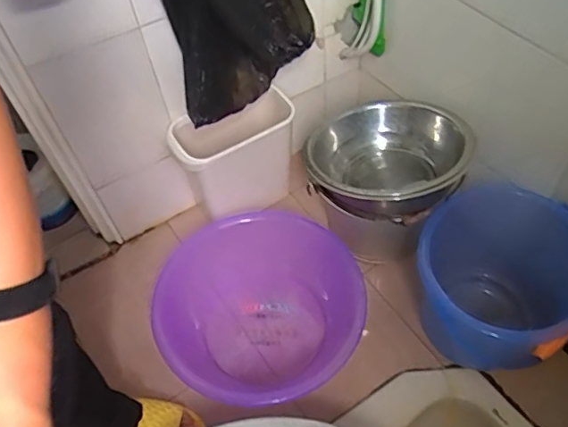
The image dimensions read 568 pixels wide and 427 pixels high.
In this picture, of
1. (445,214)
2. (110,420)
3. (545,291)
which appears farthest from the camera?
(445,214)

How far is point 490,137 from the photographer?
1137 mm

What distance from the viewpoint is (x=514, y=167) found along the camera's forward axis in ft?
3.67

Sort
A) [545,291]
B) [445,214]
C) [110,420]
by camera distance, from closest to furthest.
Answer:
[110,420] → [545,291] → [445,214]

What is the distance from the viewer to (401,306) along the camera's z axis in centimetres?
115.5

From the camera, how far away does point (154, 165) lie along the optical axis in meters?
1.16

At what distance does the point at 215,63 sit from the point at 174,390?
2.161ft

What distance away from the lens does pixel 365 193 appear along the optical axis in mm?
942

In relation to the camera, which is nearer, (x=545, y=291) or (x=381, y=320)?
(x=545, y=291)

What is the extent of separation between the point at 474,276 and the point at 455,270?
48mm

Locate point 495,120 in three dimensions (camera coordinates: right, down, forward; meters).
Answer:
(0.458, -0.200, 1.098)

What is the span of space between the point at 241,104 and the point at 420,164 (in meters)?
0.40

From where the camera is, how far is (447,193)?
37.22 inches

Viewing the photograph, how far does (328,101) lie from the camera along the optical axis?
1360 mm

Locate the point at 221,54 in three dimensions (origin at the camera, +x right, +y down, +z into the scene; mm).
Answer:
(-115, -296, 1015)

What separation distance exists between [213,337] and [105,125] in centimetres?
49.4

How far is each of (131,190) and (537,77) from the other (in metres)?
0.86

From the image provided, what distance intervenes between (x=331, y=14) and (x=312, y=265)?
560 millimetres

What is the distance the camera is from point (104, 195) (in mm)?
1145

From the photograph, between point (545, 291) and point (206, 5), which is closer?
point (206, 5)

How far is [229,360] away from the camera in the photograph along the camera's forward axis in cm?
113.0

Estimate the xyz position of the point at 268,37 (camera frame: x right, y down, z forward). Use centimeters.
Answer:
(-2.6, -33.8, 103.4)

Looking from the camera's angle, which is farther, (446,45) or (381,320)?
(381,320)
